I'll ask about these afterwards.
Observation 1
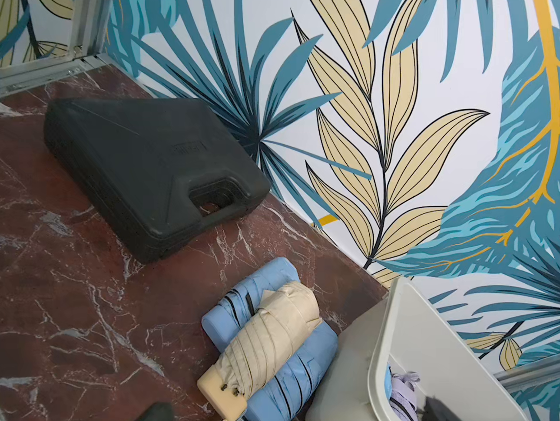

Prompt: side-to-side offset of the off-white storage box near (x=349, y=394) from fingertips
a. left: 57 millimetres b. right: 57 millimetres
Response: b

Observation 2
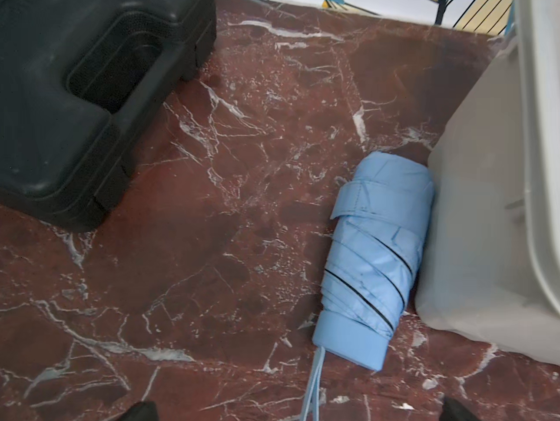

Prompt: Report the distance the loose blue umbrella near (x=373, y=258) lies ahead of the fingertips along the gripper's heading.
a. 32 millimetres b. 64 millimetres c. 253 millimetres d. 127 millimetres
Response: d

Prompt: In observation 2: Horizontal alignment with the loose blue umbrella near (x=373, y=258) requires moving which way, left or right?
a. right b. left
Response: a

